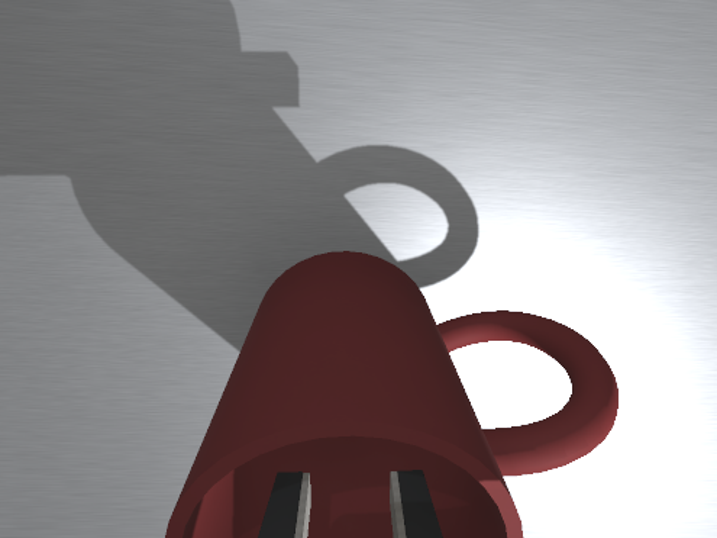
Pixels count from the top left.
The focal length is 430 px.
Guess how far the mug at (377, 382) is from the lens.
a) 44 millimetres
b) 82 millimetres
b)
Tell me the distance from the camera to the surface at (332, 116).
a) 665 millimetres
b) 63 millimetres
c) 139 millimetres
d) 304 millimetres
c)
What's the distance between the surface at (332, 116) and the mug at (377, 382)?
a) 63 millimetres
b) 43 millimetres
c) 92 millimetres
c)
